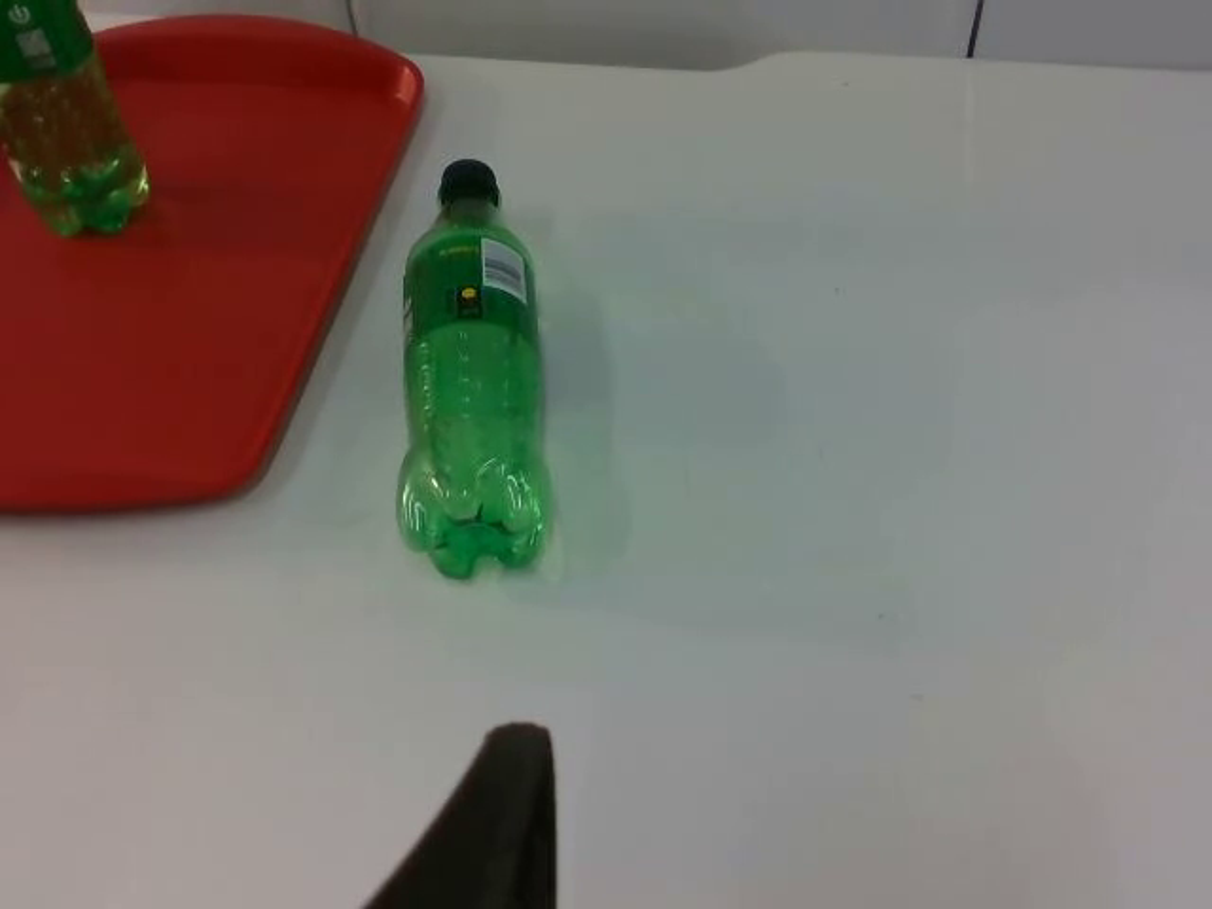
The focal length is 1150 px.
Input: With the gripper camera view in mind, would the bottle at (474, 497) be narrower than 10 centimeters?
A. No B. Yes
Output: B. Yes
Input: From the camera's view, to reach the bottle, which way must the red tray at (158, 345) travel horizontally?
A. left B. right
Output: B. right
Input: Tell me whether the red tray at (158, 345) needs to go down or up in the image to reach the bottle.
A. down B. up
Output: A. down
